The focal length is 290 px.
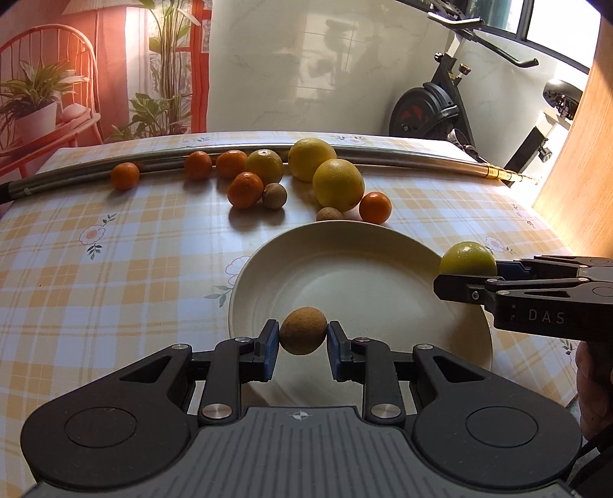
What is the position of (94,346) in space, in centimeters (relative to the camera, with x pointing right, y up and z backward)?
(-15.2, -6.4, -16.3)

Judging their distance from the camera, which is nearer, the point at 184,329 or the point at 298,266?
the point at 184,329

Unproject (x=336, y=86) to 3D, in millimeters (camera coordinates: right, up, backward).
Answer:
(187, 917, -1322)

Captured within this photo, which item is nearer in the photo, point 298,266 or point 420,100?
point 298,266

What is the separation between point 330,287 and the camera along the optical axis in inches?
9.17

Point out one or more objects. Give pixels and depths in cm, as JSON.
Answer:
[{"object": "small round brown rough-skinned fruit", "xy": [304, 336], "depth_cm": 14.2}, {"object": "round cream ceramic plate", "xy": [345, 268], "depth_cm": 24.9}]

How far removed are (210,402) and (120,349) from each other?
151mm

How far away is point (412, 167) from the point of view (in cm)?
43.0

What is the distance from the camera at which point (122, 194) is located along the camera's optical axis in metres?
0.294

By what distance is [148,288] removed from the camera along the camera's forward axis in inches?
8.26

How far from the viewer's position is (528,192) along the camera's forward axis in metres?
0.522

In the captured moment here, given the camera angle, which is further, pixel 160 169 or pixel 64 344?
pixel 160 169

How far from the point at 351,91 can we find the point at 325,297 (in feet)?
4.912

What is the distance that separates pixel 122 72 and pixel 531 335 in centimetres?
112.9

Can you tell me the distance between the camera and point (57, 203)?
0.266 metres

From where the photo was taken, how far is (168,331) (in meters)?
0.187

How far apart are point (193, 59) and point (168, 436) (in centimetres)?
119.3

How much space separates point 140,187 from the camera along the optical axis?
30.8 centimetres
